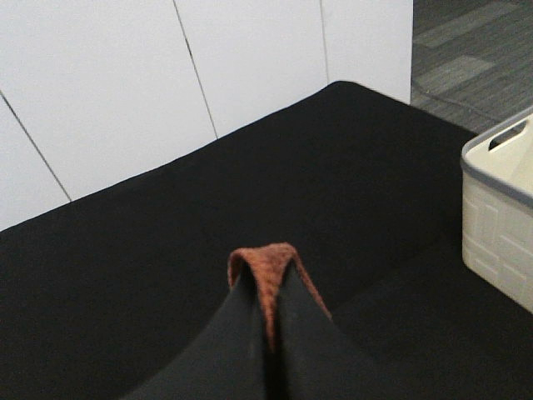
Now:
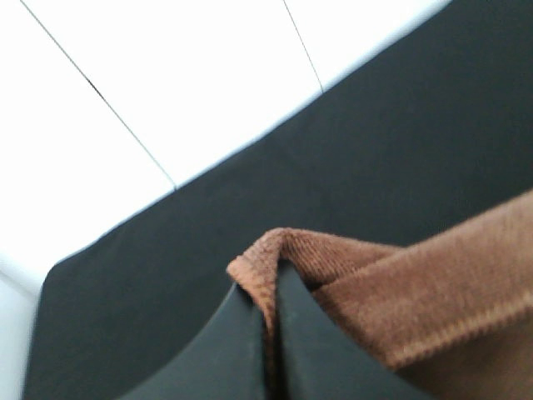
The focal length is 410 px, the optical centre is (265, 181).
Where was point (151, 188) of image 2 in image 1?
[45, 199]
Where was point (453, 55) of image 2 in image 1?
[316, 131]
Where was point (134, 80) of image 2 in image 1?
[48, 102]
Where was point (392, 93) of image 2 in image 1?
[269, 152]
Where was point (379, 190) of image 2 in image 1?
[246, 228]
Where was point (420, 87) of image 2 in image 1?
[289, 152]
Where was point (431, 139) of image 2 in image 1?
[289, 194]
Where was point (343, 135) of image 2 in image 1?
[227, 179]
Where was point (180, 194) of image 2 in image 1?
[74, 209]
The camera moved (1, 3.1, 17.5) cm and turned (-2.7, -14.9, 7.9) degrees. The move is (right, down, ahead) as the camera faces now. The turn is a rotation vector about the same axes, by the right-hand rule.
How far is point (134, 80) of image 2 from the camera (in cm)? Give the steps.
In image 1: (48, 102)
Lens distortion: small
With the camera's turn undone = (48, 102) rotated by (2.7, 14.9, -7.9) degrees = (160, 111)
Shift in y = 111 − 80 = 31 px
Pixels from centre = 111 − 181 = -70 px
Depth = (focal length × move down − pixels from centre × move ahead) ÷ shift = (410 × 3.1 − (-70) × 17.5) ÷ 31 = (1271 − (-1225)) ÷ 31 = 2496 ÷ 31 = 80.5 cm
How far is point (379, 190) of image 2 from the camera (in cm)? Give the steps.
In image 1: (246, 228)
Lens distortion: small
With the camera's turn undone = (246, 228) rotated by (2.7, 14.9, -7.9) degrees = (359, 204)
Shift in x = 359 − 379 = -20 px
Pixels from centre = 359 − 265 = 94 px
Depth = (focal length × move right − pixels from centre × move ahead) ÷ shift = (410 × 1 − 94 × 17.5) ÷ (-20) = (410 − 1645) ÷ (-20) = -1235 ÷ (-20) = 61.8 cm
